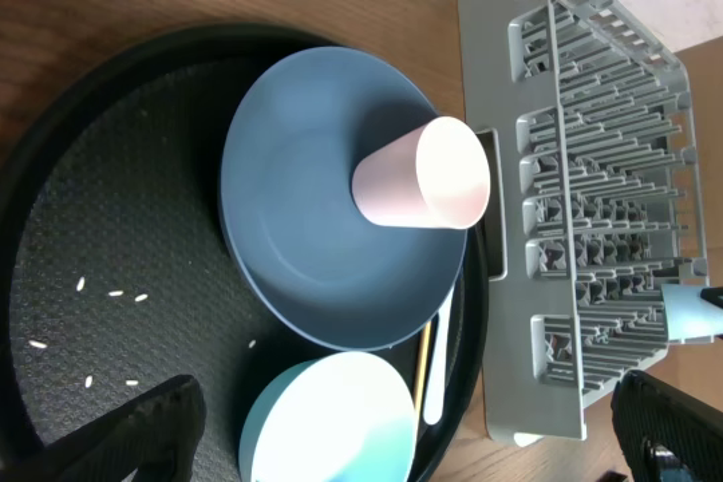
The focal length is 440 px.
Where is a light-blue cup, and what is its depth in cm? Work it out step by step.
Pixel: (331, 419)
Endpoints: (248, 417), (414, 417)
Size in pixels = 414 - 248 = 166 px
True size ~ 11.1 cm
Depth = focal length * true size / size in pixels = 440 * 11.1 / 166 = 29.4 cm
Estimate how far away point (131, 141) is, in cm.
23.8
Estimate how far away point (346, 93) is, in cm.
31.2
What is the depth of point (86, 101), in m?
0.21
